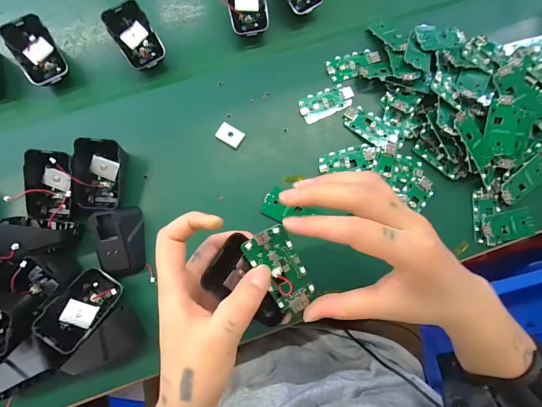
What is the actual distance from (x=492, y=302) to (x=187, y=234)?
23.4cm

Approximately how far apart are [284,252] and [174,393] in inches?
4.44

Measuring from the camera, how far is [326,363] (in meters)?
0.382

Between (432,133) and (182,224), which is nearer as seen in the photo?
(182,224)

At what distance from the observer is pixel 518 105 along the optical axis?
329 mm

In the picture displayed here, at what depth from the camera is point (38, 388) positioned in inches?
11.66

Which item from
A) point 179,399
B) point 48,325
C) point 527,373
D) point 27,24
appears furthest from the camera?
point 27,24

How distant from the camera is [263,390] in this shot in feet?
1.106

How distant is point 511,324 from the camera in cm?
22.9

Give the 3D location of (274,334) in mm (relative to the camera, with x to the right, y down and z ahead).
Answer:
(5, 177, 404)

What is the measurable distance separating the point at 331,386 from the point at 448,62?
0.382 m

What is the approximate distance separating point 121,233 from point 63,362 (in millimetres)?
119

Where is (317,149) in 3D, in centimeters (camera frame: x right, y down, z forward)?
(5.3, -6.2, 34.3)

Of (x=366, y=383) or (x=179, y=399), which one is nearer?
(x=179, y=399)

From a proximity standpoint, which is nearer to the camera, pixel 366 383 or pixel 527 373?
pixel 527 373

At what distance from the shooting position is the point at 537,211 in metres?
0.338

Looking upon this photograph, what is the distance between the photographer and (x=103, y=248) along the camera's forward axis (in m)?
0.290

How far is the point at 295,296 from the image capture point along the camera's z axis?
0.701 feet

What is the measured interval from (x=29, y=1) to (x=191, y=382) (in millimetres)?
706

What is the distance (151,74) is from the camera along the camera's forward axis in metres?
0.364

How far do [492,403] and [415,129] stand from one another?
265mm

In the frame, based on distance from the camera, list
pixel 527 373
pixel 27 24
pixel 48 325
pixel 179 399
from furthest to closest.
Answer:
pixel 27 24, pixel 48 325, pixel 527 373, pixel 179 399

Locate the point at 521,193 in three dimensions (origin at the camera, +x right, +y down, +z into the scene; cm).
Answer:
(28.6, -1.1, 34.1)
